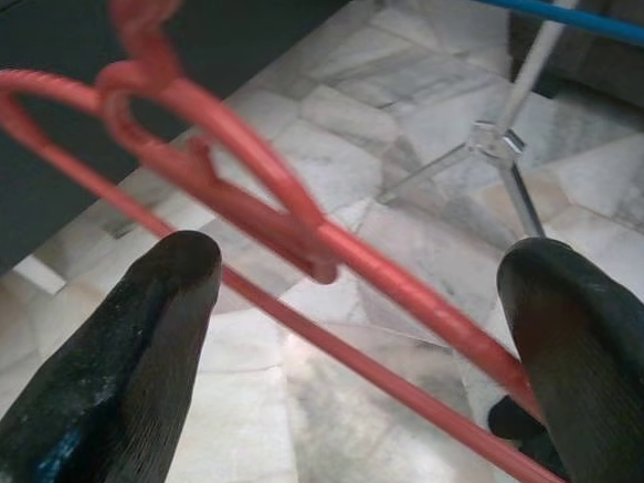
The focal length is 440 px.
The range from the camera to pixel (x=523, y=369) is 93 mm.
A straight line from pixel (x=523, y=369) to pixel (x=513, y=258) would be 24 mm long.
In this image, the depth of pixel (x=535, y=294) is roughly 86 mm.
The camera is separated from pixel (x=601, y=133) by 993 mm.
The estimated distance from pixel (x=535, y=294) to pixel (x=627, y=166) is 1073 mm.
